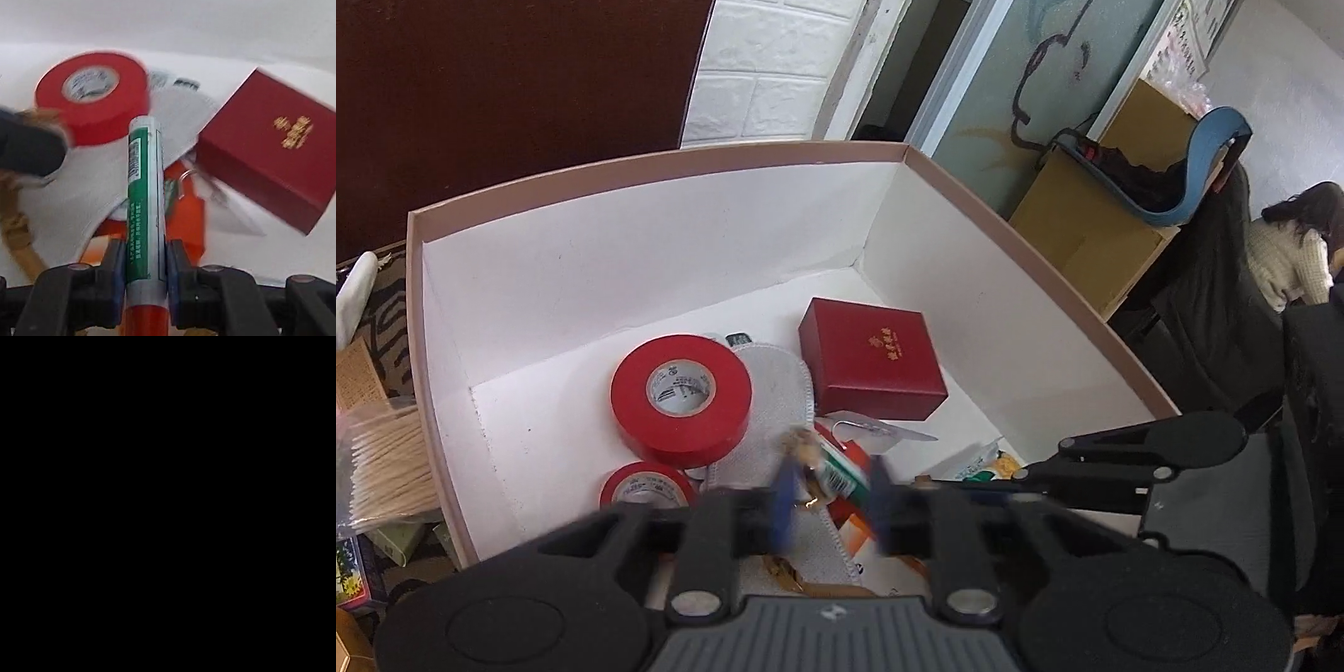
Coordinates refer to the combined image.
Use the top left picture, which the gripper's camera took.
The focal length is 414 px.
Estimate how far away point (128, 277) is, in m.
0.13
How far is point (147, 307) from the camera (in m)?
0.12
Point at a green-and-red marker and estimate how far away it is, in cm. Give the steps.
Location: (145, 200)
Endpoints: (126, 238), (165, 239)
Apparent size = sqrt((165 - 126)^2 + (239 - 238)^2) = 39 px
Physical size: about 1.3 cm
Depth = focal length * physical size / apparent size = 414 * 1.3 / 39 = 13.8 cm
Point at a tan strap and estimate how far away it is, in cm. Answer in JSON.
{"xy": [17, 228], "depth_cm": 19.3}
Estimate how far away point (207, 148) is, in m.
0.23
